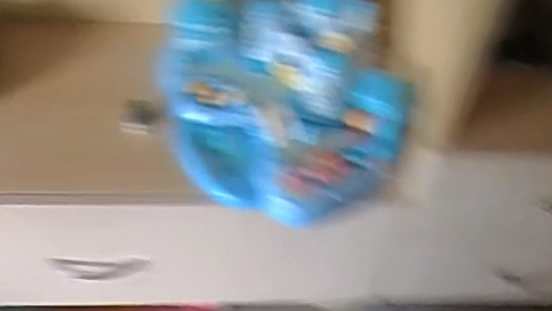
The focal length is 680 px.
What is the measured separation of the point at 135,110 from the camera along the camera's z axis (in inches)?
37.15

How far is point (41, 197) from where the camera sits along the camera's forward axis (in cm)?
86.1

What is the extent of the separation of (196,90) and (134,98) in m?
0.09

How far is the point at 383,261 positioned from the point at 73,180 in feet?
1.45

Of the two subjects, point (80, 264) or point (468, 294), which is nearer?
point (80, 264)

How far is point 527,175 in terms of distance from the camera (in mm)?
831

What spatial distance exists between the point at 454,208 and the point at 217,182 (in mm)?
309

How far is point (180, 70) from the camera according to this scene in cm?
95.9

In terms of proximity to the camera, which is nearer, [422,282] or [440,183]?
[440,183]

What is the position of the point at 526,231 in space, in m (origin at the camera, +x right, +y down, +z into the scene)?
(0.340, 0.103, 0.927)

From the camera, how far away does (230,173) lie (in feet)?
2.96

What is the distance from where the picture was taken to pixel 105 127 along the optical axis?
92.8cm

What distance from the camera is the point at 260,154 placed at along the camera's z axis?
0.91m

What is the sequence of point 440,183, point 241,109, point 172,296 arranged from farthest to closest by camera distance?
point 172,296 → point 241,109 → point 440,183

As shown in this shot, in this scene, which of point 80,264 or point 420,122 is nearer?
point 420,122

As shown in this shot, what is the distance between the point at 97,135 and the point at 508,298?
68.4cm

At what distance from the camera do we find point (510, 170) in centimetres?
82.9

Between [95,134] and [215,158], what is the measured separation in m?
0.17

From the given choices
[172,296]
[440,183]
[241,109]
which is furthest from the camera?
[172,296]

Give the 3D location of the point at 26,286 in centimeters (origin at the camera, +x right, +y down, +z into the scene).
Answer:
(-36.7, 19.2, 99.0)

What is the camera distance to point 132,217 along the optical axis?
0.89 metres

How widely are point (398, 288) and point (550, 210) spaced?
0.27 meters

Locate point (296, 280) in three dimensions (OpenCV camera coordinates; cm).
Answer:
(3.0, 18.4, 99.7)
